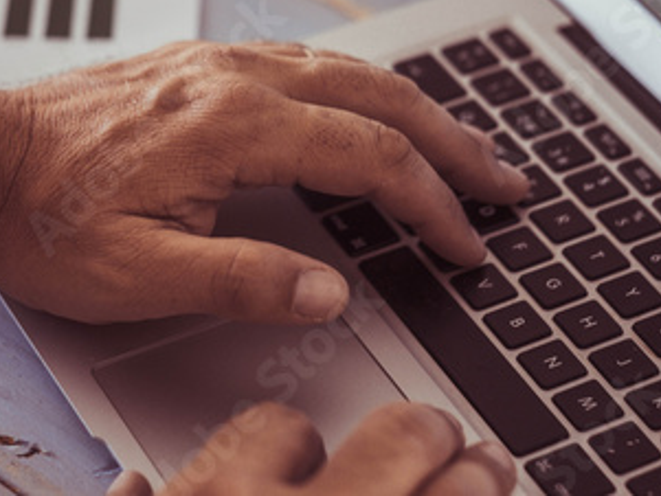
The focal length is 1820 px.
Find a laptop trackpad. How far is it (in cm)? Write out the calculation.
Location: (240, 380)
Edge pixels: (110, 400), (381, 369)
Span in pixels = √((381 − 110)² + (400 − 369)²) = 273 px
Physical span ≈ 8.0 cm
Distance from the camera = focal length × physical span / span in pixels = 1820 × 8.0 / 273 = 53.3 cm
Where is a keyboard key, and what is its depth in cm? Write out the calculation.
Location: (464, 354)
Edge pixels: (378, 255), (547, 446)
Span in pixels = √((547 − 378)² + (446 − 255)²) = 255 px
Physical span ≈ 7.5 cm
Distance from the camera = focal length × physical span / span in pixels = 1820 × 7.5 / 255 = 53.5 cm
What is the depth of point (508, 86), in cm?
61.3
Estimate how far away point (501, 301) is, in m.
0.551
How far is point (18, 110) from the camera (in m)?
0.576
